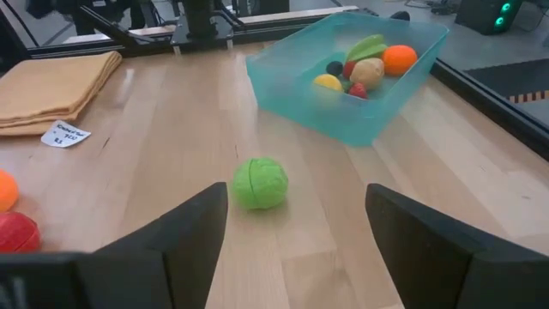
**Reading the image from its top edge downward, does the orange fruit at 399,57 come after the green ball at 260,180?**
no

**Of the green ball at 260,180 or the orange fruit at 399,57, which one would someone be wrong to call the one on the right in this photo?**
the green ball

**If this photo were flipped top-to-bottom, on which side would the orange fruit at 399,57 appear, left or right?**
right

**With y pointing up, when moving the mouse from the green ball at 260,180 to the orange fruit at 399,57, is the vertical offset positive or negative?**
positive

